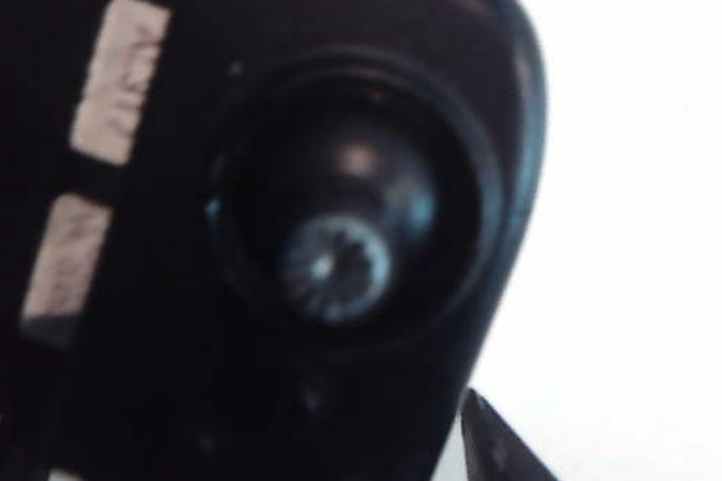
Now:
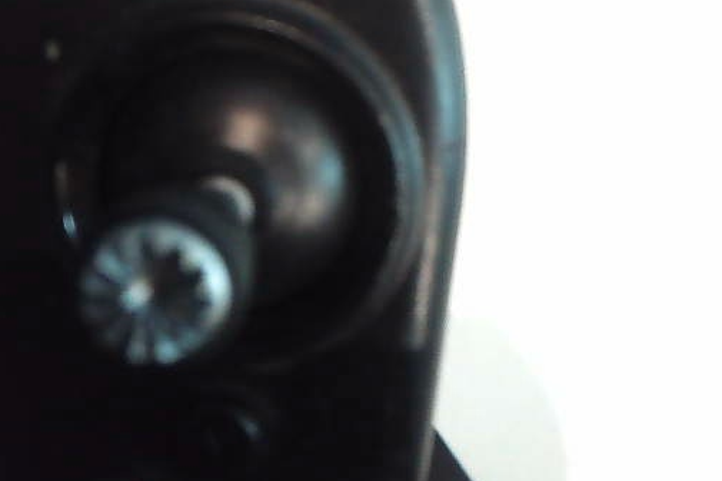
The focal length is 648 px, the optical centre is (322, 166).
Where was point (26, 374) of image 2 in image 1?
[138, 320]
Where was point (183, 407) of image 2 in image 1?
[268, 370]
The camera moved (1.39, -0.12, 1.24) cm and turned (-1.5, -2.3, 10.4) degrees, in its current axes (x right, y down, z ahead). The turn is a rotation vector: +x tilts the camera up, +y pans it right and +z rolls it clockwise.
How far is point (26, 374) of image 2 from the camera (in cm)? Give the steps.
Same point in image 1: (138, 320)
Lens distortion: small
With the camera's turn undone = (138, 320) rotated by (1.5, 2.3, -10.4) degrees = (195, 329)
Disparity in x = 195 - 26 = 169 px
Pixels from centre = 195 - 322 = -127 px
Depth = (focal length * move right - pixels from centre * move ahead) / disparity = (648 * 1.39 - (-127) * 1.24) / 169 = (900.72 - (-157.48)) / 169 = 1058.2 / 169 = 6.3 cm
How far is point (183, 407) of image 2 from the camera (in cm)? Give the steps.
Same point in image 1: (268, 370)
Lens distortion: small
With the camera's turn undone = (268, 370) rotated by (1.5, 2.3, -10.4) degrees = (330, 355)
Disparity in x = 330 - 183 = 147 px
Pixels from centre = 330 - 322 = 8 px
Depth = (focal length * move right - pixels from centre * move ahead) / disparity = (648 * 1.39 - 8 * 1.24) / 147 = (900.72 - 9.92) / 147 = 890.8 / 147 = 6.1 cm
